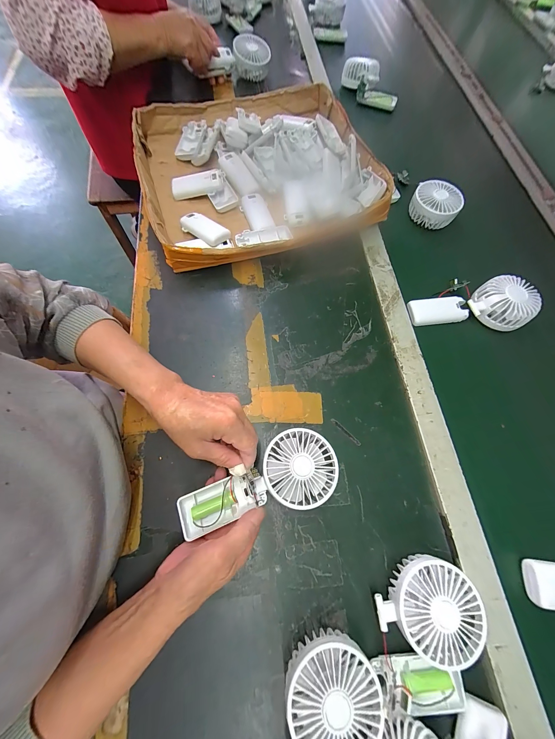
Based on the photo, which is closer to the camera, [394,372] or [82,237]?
[394,372]

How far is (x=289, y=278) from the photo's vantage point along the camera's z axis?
0.447 meters

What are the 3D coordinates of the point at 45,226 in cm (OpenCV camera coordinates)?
(-116.0, -71.8, 131.5)

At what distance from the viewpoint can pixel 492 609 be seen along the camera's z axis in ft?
0.968

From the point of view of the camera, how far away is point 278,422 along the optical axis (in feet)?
1.194

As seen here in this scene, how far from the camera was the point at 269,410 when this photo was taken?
0.368 metres

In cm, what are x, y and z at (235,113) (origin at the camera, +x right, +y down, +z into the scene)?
(-8.5, -52.1, 53.4)

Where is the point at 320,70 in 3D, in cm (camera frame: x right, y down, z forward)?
(13.0, -90.9, 79.9)

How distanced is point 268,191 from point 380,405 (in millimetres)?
444

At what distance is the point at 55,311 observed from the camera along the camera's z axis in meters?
0.280

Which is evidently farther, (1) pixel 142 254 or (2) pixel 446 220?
(2) pixel 446 220

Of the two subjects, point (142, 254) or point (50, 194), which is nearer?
point (142, 254)

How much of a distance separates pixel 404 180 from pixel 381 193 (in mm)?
165

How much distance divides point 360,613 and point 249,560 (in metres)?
0.136

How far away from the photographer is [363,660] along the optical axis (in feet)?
0.823

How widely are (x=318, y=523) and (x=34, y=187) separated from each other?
2.007m

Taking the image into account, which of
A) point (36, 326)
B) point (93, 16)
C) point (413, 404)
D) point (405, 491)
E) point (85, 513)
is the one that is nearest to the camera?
point (85, 513)

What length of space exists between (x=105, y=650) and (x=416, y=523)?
13.42 inches

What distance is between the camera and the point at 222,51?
0.586 metres

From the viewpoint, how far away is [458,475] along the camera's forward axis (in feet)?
1.114

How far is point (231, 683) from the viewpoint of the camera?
26.7 centimetres

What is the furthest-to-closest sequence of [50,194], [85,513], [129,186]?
1. [50,194]
2. [129,186]
3. [85,513]

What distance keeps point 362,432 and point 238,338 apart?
0.747 feet
